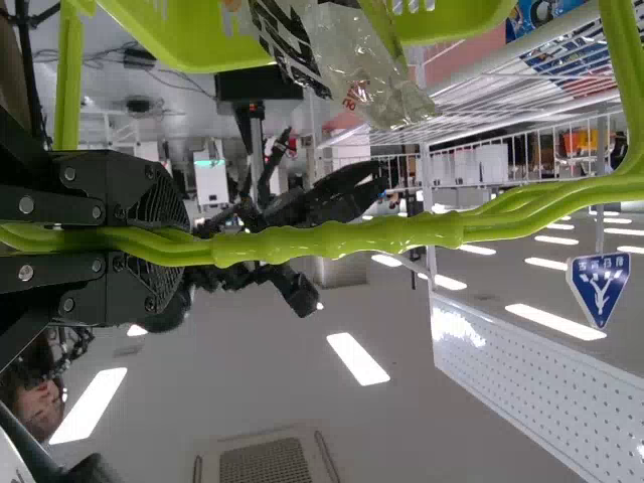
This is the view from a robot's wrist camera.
Q1. From the camera, how far is the point at (x=436, y=233)?
A1. 14.8 cm

Q2. I'd like the distance from the camera to the point at (x=17, y=235).
A2. 13.2 cm

Q3. Judging from the image, how far is the green handles at (x=343, y=237) from the point at (x=485, y=223)?
A3. 5.4 cm

